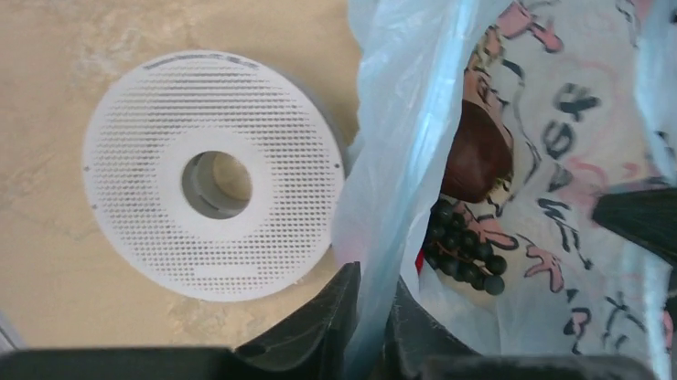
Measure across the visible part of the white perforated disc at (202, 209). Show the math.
True size ≈ 19.5 cm
Endpoints: (183, 293), (238, 56)
Size in the image = sqrt((238 - 183)^2 + (293 - 56)^2) = 243 px
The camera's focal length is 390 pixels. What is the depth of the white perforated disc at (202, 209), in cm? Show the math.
Distance from the camera = focal length * true size / size in the image = 390 * 19.5 / 243 = 31.3 cm
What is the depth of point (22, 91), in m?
0.34
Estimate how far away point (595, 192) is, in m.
0.18
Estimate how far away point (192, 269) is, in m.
0.32
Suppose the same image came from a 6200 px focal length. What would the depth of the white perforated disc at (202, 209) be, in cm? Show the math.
Distance from the camera = focal length * true size / size in the image = 6200 * 19.5 / 243 = 497.5 cm
